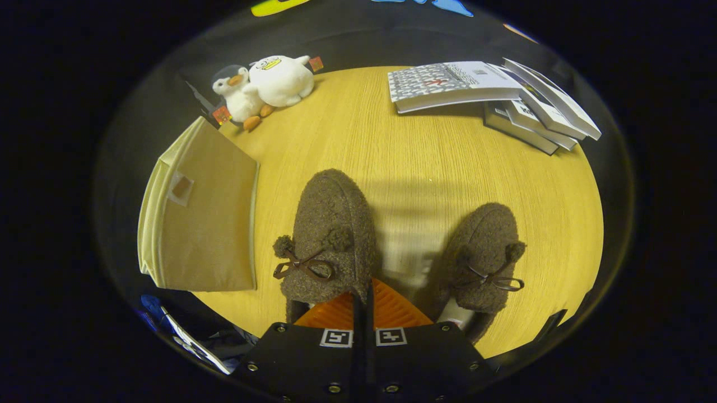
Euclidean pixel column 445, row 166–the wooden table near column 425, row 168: 3.1 cm
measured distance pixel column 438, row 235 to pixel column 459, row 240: 5.7 cm
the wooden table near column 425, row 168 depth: 25.8 cm
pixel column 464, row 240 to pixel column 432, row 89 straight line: 27.9 cm
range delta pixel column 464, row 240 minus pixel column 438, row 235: -6.4 cm
